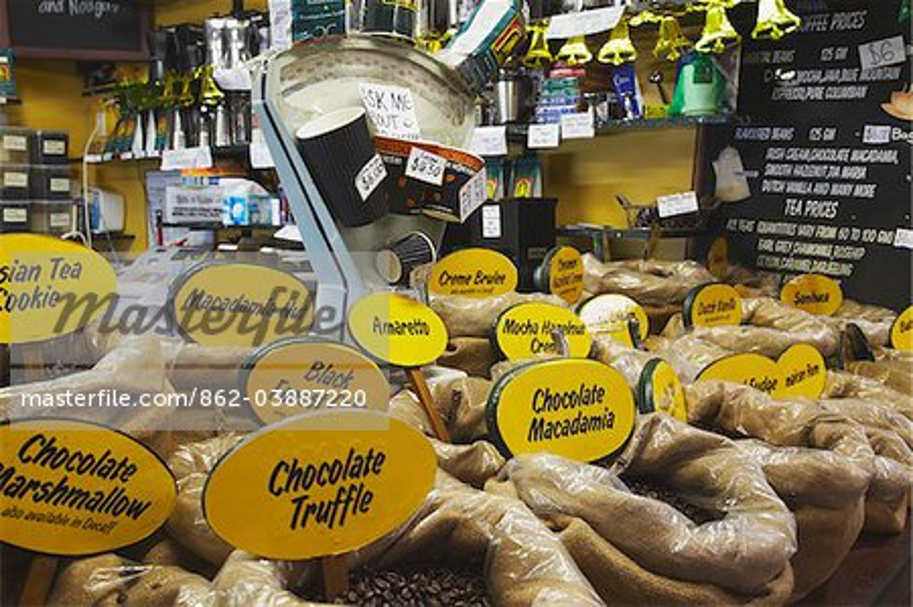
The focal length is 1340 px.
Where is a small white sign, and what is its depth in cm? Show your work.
Pixel: (390, 110)
Edges: (364, 84), (418, 135)
Size in the image = √((418 - 364)² + (135 - 84)²) = 74 px
Real size ≈ 12.0 cm
Depth = focal length · real size / size in the image = 1340 · 12.0 / 74 = 217.3 cm
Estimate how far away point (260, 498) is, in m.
1.461
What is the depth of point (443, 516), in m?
1.641
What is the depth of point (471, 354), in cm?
233.2
